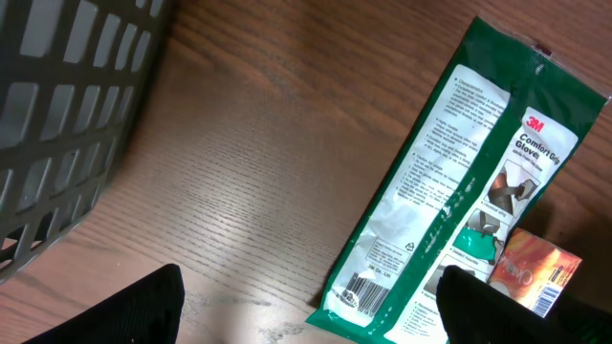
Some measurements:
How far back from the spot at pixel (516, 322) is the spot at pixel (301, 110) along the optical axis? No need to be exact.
20 cm
